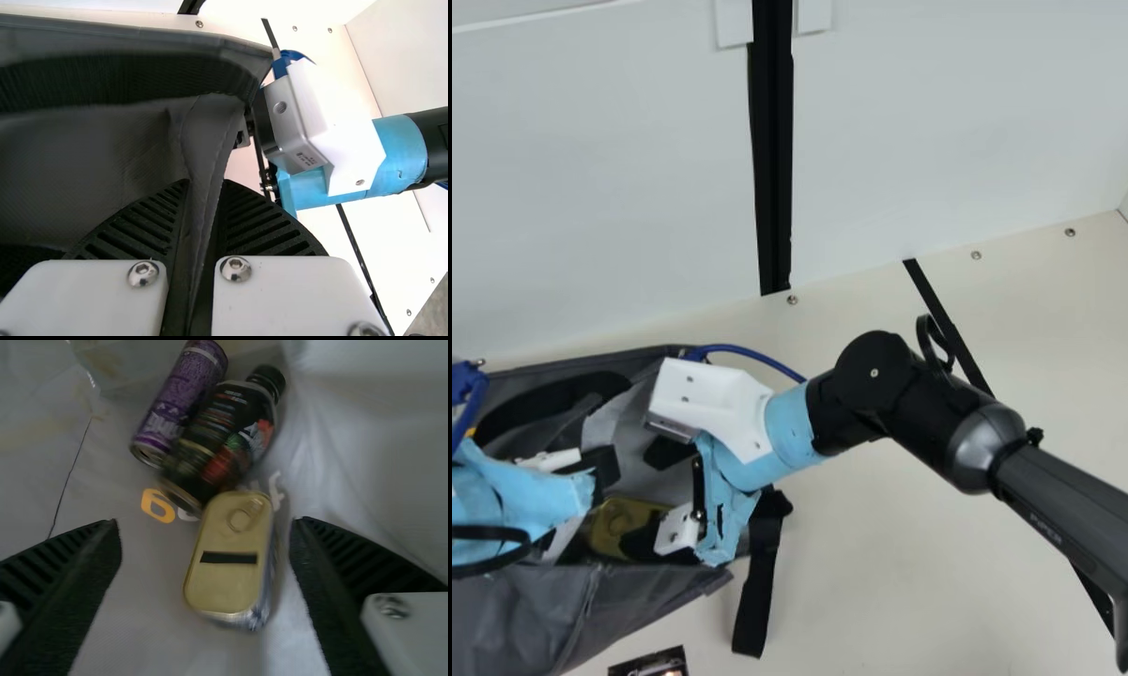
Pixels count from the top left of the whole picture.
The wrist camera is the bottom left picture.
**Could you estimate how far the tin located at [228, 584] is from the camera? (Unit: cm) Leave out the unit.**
20.3

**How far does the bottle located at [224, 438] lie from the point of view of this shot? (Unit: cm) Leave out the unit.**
23.9

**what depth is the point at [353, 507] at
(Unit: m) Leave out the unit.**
0.253

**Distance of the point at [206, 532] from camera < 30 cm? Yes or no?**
yes

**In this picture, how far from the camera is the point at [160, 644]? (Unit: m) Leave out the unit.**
0.235

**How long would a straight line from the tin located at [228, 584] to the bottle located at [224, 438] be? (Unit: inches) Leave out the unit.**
4.8

